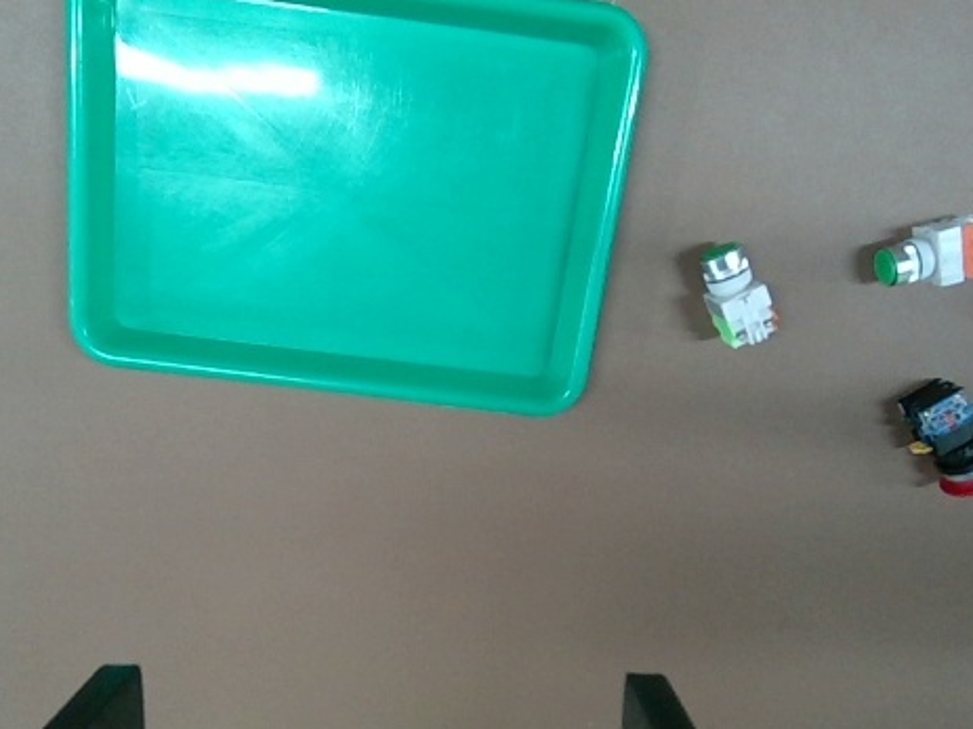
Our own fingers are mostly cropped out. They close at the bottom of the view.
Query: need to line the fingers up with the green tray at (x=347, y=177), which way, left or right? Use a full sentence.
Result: Relative to my fingers, the green tray at (x=347, y=177) is on my left.
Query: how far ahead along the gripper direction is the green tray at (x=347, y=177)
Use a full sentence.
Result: The forward offset of the green tray at (x=347, y=177) from the gripper's fingertips along the gripper's pointing direction is 14.5 inches.
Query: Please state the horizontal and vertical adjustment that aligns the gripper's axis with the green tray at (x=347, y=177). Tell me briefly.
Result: You'd move 1.8 inches left and 7.1 inches up.
